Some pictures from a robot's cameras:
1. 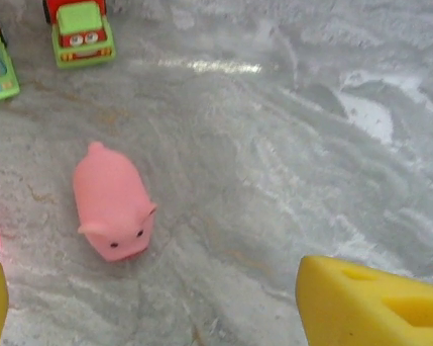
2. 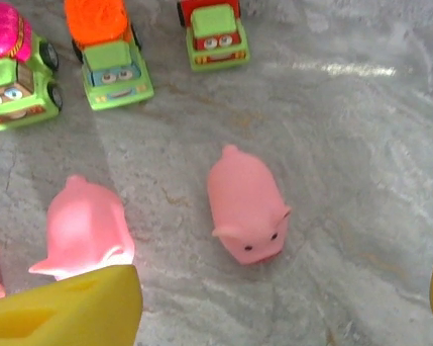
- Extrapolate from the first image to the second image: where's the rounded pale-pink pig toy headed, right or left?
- Right.
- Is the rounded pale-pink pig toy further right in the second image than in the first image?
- Yes.
